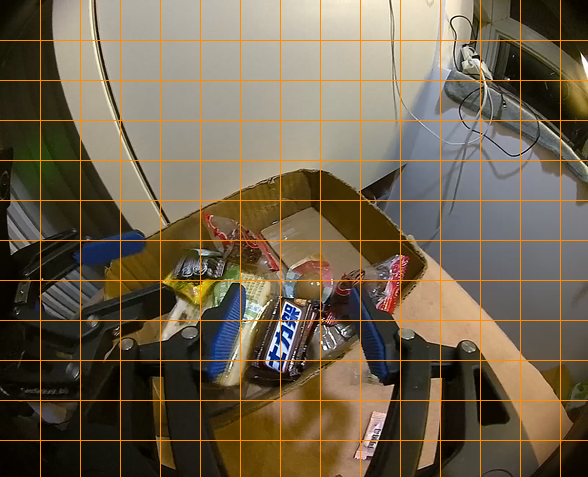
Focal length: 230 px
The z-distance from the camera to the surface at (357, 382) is 16.1cm.
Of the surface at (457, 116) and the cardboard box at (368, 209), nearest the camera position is the cardboard box at (368, 209).
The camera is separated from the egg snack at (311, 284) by 18.4cm.
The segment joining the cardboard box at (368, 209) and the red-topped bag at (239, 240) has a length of 12.4cm.
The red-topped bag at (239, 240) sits 19.4cm from the camera.
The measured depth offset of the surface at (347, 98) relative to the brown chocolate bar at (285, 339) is 15.4cm.
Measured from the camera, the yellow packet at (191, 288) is 16.8cm away.
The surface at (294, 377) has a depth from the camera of 13.8cm.
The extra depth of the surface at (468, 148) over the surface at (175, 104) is 24.6cm.
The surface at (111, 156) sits 15.0cm from the camera.
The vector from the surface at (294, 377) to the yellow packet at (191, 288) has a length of 10.6cm.
